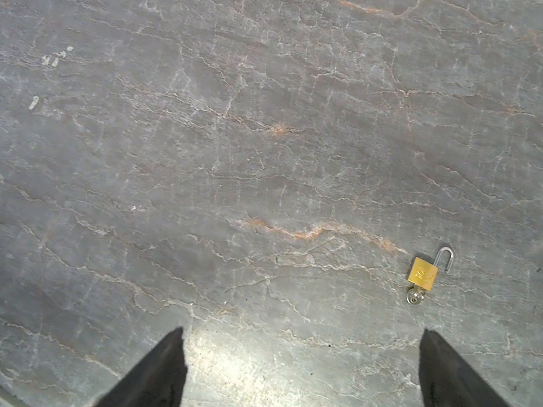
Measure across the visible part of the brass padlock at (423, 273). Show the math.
Real span ≈ 6.2 cm
Opposite edges: (408, 291), (448, 246)
Apparent span = √((448 − 408)² + (291 − 246)²) = 60 px
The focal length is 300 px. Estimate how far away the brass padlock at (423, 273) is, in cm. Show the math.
Distance from the camera = focal length × real span ÷ apparent span = 300 × 6.2 ÷ 60 = 31.0 cm
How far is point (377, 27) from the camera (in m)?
0.363
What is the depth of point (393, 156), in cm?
33.7
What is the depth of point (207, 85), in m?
0.344
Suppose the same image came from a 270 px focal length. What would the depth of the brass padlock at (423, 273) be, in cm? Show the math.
Distance from the camera = focal length × real span ÷ apparent span = 270 × 6.2 ÷ 60 = 27.9 cm
